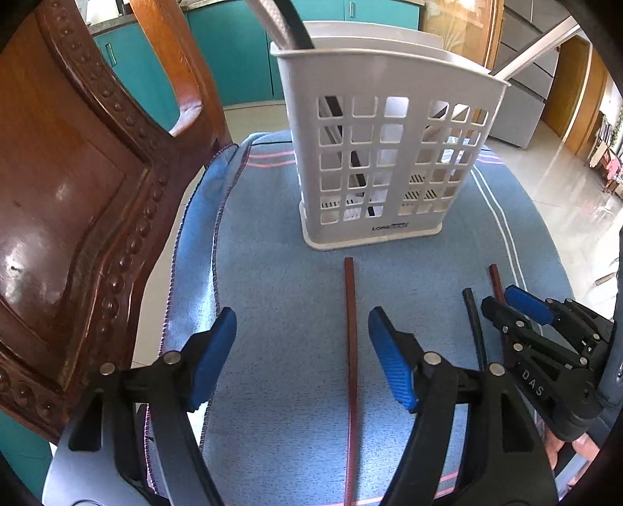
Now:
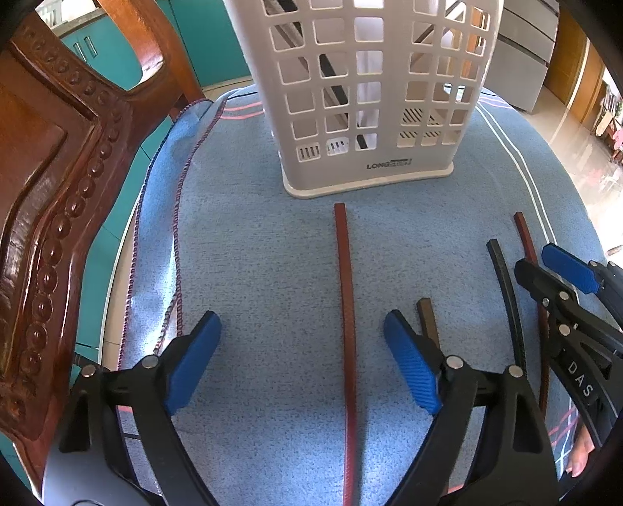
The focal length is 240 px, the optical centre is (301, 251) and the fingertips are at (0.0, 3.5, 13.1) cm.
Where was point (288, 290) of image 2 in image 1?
[307, 324]
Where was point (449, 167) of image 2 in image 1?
[438, 227]
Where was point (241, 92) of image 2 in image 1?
[265, 139]
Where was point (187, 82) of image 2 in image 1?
[218, 124]
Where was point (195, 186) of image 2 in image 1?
[230, 231]
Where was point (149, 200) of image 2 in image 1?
[186, 236]
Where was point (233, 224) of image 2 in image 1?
[264, 269]
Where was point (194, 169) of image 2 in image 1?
[228, 214]
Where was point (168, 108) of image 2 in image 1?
[205, 154]
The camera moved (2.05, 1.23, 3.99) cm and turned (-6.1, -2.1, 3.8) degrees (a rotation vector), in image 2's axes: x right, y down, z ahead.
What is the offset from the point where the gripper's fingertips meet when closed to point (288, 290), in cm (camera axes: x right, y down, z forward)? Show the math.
Match in image 1: (307, 324)
Lens distortion: small
With the camera's turn undone = (307, 324) rotated by (6.1, 2.1, -3.8) degrees = (319, 296)
Disparity in x = 319 - 288 = 31 px
Pixels from centre = 319 - 301 = 18 px
Depth = (focal length * move right - pixels from centre * move ahead) / disparity = (240 * 2.05 - 18 * 3.99) / 31 = (492 - 71.82) / 31 = 420.18 / 31 = 13.6 cm
Right of the camera = (x - centre x) * depth / focal length = (288 - 301) * 13.6 / 240 = -0.7 cm
Down from the camera = (y - centre y) * depth / focal length = (290 - 251) * 13.6 / 240 = 2.2 cm
From the fingertips = (right, down, depth) - fingertips = (-0.7, 2.2, 13.6) - (0.0, 3.5, 13.1) = (-0.7, -1.3, 0.5) cm
Between the fingers? maybe
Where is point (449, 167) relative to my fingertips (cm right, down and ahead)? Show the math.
Match in image 1: (438, 227)
Lens distortion: too large to triangulate
Depth ≈ 15.0 cm
Right of the camera ≈ 11.4 cm
Down from the camera ≈ -6.5 cm
From the fingertips = (right, down, depth) - fingertips = (11.4, -6.5, 15.0) - (0.0, 3.5, 13.1) = (11.4, -10.0, 1.9) cm
Between the fingers? no
